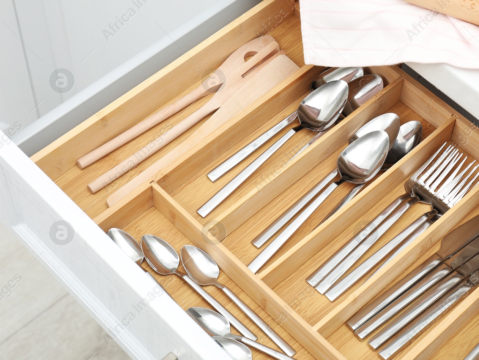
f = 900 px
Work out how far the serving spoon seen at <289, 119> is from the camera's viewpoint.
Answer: 92.0 cm
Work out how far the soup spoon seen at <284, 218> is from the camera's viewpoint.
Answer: 86.7 cm
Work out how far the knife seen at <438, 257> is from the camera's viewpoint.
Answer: 85.9 cm
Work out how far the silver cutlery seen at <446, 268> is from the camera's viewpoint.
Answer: 85.3 cm
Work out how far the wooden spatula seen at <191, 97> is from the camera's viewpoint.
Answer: 92.5 cm
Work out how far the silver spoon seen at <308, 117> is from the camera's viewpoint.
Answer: 91.3 cm
